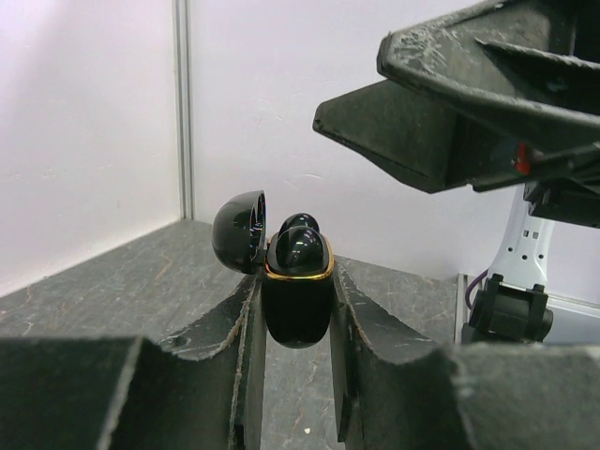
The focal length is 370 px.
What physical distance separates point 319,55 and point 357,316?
78.9 centimetres

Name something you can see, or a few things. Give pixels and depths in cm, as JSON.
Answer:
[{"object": "earbuds", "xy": [300, 248], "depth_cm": 11.4}, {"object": "charging case", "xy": [298, 314], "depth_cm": 11.7}]

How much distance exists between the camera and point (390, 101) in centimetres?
17.7

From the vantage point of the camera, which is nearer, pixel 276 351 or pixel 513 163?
pixel 513 163

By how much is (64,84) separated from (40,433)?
31.68 inches

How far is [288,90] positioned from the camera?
0.830 m

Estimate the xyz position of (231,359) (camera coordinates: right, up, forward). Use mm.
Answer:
(-13, -23, 64)

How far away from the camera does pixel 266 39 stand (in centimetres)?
81.4

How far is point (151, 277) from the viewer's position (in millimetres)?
702

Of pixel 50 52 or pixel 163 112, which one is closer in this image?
pixel 50 52

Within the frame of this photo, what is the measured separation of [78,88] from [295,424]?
2.280 feet

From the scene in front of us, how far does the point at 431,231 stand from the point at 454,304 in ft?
0.566

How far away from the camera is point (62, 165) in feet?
2.253

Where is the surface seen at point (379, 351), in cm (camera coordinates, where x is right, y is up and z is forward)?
(1.3, -2.3, 6.7)

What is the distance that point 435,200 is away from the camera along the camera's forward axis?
2.546ft

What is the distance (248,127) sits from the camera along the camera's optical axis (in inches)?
35.29

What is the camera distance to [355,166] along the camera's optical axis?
0.821 meters

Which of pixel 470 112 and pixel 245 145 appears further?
pixel 245 145
